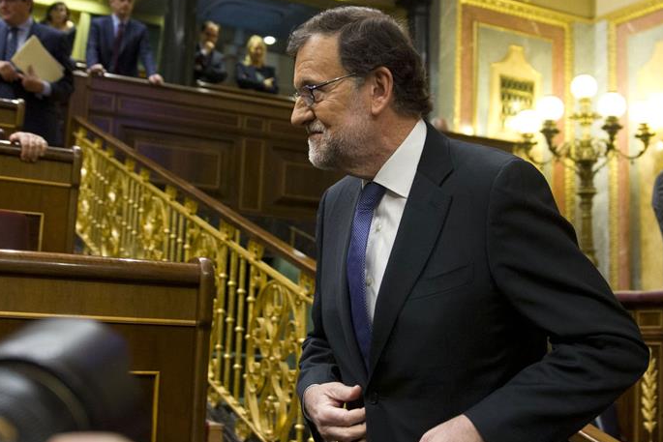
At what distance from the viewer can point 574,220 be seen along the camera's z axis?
10.1 metres

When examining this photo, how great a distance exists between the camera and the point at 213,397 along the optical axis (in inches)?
171

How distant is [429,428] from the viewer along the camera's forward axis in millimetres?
1360

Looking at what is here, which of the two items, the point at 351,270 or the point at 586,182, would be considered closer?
the point at 351,270

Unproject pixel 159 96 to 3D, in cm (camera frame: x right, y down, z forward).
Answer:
(-142, -103, 798)

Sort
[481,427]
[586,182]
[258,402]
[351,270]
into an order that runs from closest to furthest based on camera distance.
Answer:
1. [481,427]
2. [351,270]
3. [258,402]
4. [586,182]

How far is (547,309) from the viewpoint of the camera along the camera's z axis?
1.33m

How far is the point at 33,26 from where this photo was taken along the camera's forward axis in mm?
6168

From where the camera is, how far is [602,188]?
10.0m

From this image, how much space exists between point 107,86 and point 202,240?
328cm

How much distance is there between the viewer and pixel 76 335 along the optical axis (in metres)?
0.37

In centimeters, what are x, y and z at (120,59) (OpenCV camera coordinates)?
(-176, -135, 809)

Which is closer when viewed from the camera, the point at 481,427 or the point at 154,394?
the point at 481,427

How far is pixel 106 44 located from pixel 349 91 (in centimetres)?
690

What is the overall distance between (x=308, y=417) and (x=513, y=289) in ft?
1.37

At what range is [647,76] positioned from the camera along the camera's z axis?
32.2 feet

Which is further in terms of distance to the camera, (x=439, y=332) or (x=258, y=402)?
(x=258, y=402)

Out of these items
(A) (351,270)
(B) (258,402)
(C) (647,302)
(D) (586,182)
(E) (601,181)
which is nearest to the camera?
(A) (351,270)

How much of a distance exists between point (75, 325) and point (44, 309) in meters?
1.83

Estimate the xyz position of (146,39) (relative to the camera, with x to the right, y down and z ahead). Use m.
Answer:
(-1.58, -1.56, 8.27)

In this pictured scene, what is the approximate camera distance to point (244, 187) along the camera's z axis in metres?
8.26

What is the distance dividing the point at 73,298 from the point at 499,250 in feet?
3.74

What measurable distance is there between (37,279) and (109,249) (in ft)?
13.7
